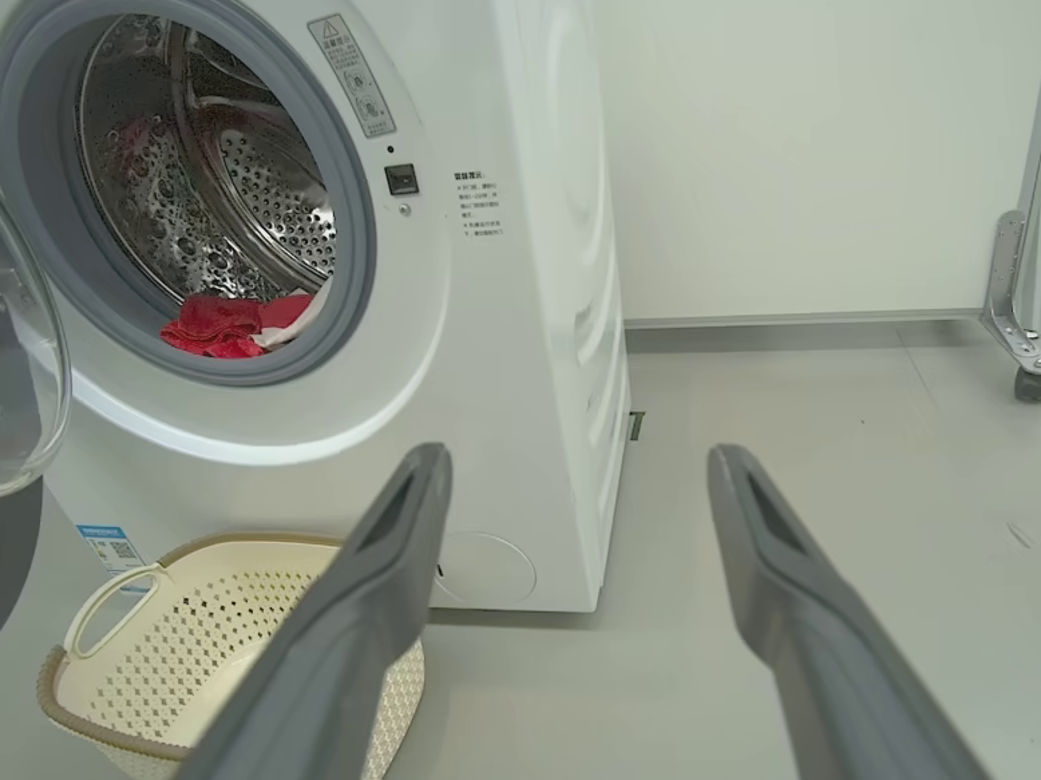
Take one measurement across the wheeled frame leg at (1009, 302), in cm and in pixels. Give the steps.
Actual span ≈ 24.7 cm
Endpoints: (996, 235), (1030, 400)
Span in the image = √((1030 − 996)² + (400 − 235)²) = 168 px
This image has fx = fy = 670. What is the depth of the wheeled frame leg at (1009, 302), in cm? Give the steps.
Depth = focal length × actual span ÷ span in the image = 670 × 24.7 ÷ 168 = 98.5 cm
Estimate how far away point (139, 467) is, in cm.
64.7
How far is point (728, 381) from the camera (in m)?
1.086
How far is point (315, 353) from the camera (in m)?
0.557
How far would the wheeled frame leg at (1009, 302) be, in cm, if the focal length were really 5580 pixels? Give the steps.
Depth = focal length × actual span ÷ span in the image = 5580 × 24.7 ÷ 168 = 820.4 cm
